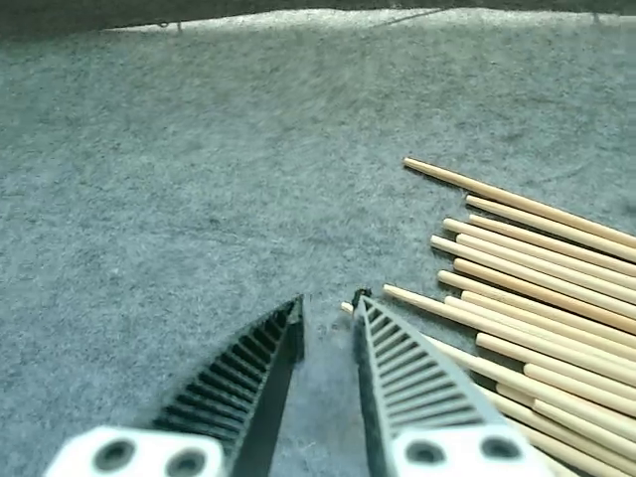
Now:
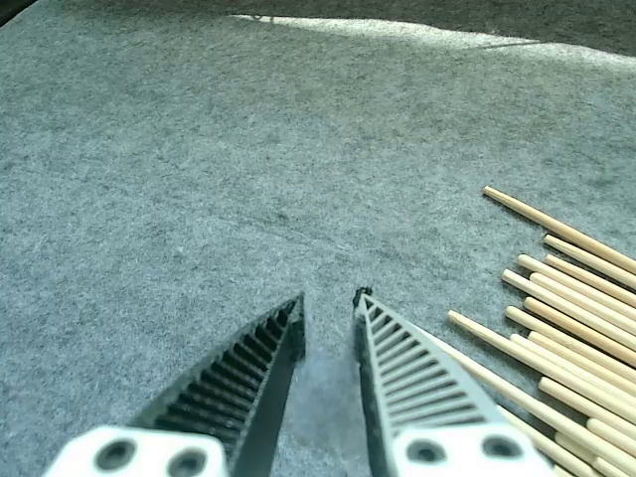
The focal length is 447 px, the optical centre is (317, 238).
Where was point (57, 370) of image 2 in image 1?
[5, 414]
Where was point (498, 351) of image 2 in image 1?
[435, 316]
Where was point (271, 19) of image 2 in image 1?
[178, 25]
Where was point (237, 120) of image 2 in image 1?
[156, 133]
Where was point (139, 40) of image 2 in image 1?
[46, 66]
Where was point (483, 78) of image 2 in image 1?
[391, 53]
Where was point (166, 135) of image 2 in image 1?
[86, 159]
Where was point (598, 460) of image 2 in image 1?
[536, 402]
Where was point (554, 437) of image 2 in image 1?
[495, 389]
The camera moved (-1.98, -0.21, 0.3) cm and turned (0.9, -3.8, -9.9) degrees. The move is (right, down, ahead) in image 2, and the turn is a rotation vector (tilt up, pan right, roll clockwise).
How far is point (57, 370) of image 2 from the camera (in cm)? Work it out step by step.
Same point in image 1: (5, 414)
Lens distortion: small
Without the rotation = (5, 414) rotated by (-0.9, 3.8, 9.9) degrees = (21, 362)
Disparity in x = 21 - 57 = -36 px
Pixels from centre = 21 - 317 = -296 px
Depth = (focal length * move right - pixels from centre * move ahead) / disparity = (447 * (-1.98) - (-296) * 0.3) / (-36) = (-885.06 - (-88.8)) / (-36) = -796.26 / (-36) = 22.1 cm
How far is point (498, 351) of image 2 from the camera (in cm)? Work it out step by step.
Same point in image 1: (435, 316)
Lens distortion: small
Without the rotation = (435, 316) rotated by (-0.9, 3.8, 9.9) degrees = (451, 347)
Disparity in x = 451 - 498 = -47 px
Pixels from centre = 451 - 317 = 134 px
Depth = (focal length * move right - pixels from centre * move ahead) / disparity = (447 * (-1.98) - 134 * 0.3) / (-47) = (-885.06 - 40.2) / (-47) = -925.26 / (-47) = 19.7 cm
